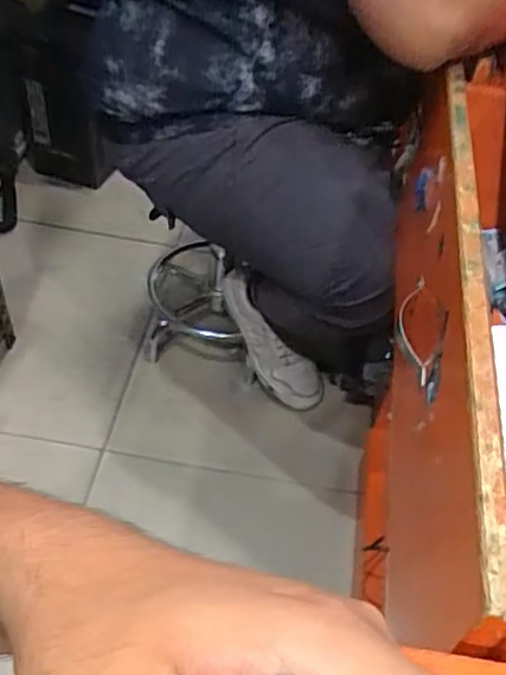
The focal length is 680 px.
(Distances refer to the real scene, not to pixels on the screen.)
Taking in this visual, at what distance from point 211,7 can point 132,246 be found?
2.864 ft

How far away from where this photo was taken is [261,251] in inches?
37.50

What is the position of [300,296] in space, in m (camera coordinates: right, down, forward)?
(0.066, -0.053, 0.941)

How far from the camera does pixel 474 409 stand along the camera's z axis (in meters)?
0.388

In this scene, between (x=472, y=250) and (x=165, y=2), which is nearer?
(x=472, y=250)

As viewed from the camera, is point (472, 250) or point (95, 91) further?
point (95, 91)

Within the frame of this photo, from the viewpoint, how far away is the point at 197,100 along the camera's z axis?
919mm

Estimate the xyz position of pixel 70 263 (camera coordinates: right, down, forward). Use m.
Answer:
(-0.429, -0.169, 1.647)

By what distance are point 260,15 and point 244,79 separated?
0.074m

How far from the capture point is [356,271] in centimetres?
86.2

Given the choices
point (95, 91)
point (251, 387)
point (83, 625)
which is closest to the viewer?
point (83, 625)

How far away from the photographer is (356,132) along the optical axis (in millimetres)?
976

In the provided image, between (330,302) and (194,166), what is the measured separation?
26.1 cm

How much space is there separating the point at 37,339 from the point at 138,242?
1.242 feet

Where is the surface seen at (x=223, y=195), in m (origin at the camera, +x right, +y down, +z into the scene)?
(-0.038, -0.185, 0.931)

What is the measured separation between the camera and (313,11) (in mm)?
853

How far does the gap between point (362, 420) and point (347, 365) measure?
15.6cm

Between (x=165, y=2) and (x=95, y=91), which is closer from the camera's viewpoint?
(x=165, y=2)

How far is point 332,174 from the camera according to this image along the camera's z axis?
35.10 inches

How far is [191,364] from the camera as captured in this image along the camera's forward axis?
142.7 centimetres

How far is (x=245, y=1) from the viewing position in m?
0.862

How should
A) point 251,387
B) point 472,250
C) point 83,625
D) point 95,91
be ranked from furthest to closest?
1. point 251,387
2. point 95,91
3. point 472,250
4. point 83,625

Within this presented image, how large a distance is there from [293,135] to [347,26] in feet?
0.460
